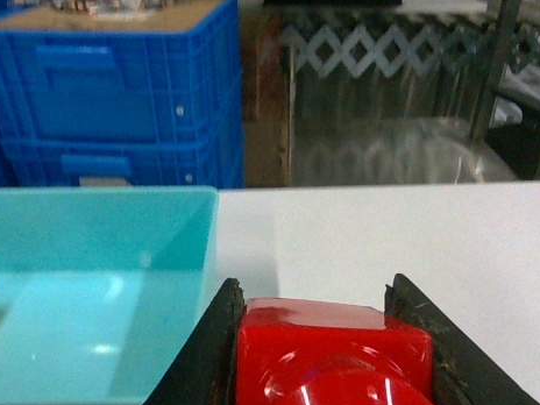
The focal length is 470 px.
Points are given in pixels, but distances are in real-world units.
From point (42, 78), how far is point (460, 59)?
1.34m

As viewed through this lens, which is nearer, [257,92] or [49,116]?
[49,116]

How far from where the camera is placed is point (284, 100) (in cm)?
121.2

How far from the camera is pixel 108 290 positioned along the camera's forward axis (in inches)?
18.80

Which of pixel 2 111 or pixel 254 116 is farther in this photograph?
pixel 254 116

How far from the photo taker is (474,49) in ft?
4.98

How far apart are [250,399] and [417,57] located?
5.290 feet

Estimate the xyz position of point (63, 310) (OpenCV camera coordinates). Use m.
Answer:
(-0.200, 0.104, 0.454)

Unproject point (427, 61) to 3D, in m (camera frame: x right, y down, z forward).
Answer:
(0.518, -0.466, 1.530)

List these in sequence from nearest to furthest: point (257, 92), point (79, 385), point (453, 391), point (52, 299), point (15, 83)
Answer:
point (453, 391)
point (79, 385)
point (52, 299)
point (15, 83)
point (257, 92)

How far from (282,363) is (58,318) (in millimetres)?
431

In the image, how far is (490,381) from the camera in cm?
7.0

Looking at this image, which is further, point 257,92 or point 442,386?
point 257,92

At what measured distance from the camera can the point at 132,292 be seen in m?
0.47

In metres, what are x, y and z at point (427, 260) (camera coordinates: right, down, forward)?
(0.182, 0.067, 0.542)

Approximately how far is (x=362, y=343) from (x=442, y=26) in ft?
5.42

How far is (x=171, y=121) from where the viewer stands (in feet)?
2.15

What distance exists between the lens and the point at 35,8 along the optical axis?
0.76 m

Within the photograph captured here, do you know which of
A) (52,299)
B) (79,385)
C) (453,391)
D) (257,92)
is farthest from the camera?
(257,92)

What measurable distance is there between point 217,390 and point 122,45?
60.9 centimetres

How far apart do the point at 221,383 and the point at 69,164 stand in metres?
0.68

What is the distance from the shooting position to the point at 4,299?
0.47m

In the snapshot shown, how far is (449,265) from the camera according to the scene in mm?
536
